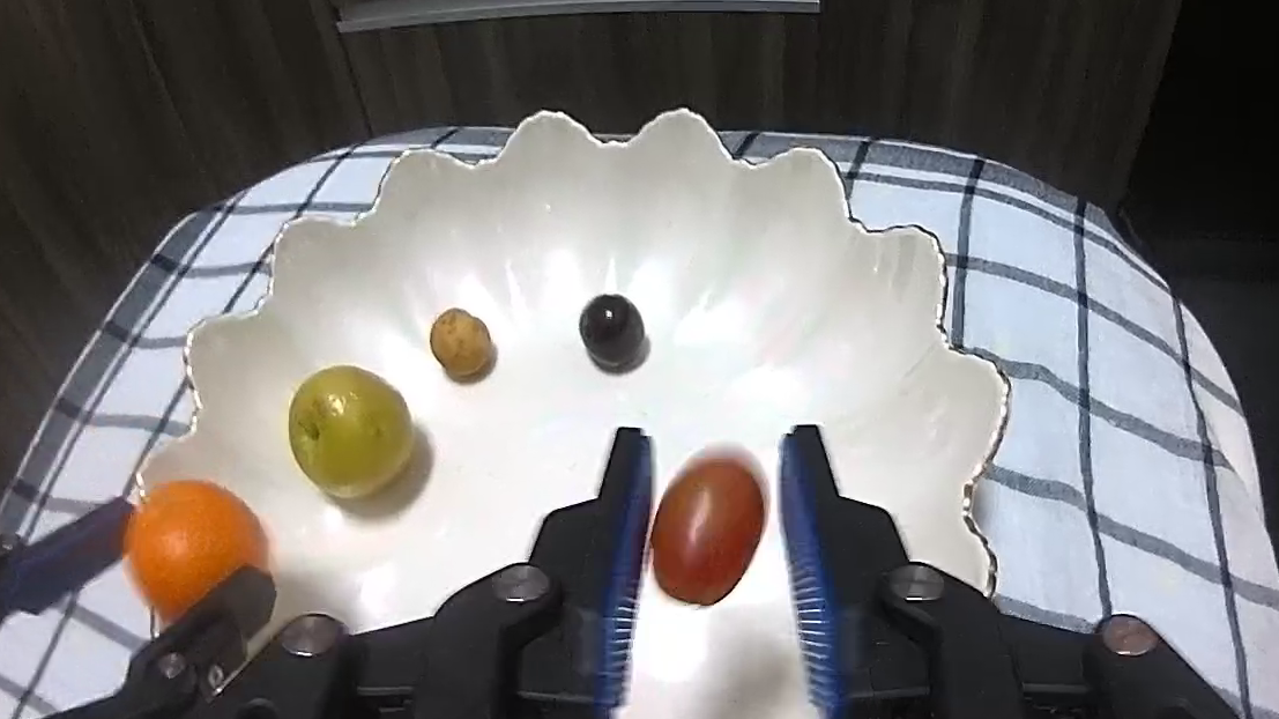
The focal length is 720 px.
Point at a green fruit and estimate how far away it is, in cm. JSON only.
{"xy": [348, 421], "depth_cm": 21.8}
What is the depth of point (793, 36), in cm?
75.3
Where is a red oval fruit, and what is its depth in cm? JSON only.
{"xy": [707, 526], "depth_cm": 10.7}
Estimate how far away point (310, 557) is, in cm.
21.5
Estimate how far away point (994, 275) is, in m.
0.315
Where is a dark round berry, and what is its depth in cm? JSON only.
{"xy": [611, 327], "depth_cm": 27.4}
